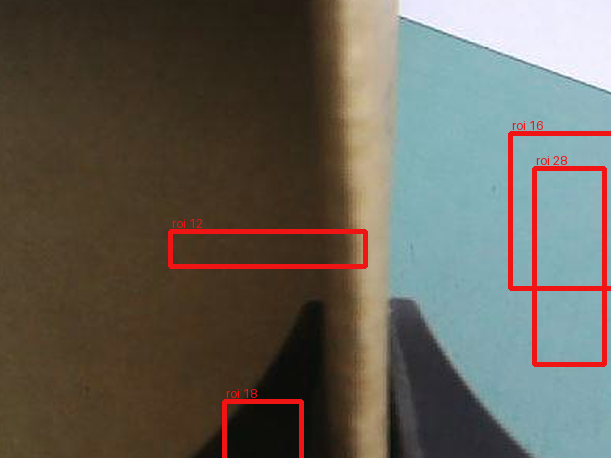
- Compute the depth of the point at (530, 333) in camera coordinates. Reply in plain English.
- In this image, the depth of the point at (530, 333) is roughly 0.547 m.
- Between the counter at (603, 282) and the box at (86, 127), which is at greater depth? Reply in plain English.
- Measured from the camera, the farther of the counter at (603, 282) and the box at (86, 127) is the counter.
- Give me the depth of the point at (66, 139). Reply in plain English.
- In this image, the depth of the point at (66, 139) is roughly 0.180 m.
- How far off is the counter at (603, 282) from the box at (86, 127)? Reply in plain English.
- The distance separating the box at (86, 127) and the counter at (603, 282) is roughly 0.482 m.
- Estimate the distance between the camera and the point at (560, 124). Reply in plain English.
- The point at (560, 124) is at a depth of 0.637 m.
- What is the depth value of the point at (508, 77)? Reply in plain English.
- The point at (508, 77) is at a depth of 0.654 m.
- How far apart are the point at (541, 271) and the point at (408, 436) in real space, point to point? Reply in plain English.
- The point at (408, 436) lies at a distance from the point at (541, 271) of about 0.515 m.
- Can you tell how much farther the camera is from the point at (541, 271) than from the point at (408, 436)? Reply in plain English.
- The difference in camera distance, the point at (541, 271) minus the point at (408, 436), is 0.488 m.
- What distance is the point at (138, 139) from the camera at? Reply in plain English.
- The distance between the lens and the point at (138, 139) is 0.178 m.
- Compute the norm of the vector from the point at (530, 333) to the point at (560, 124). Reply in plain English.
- distance from the point at (530, 333) to the point at (560, 124) is roughly 0.193 m
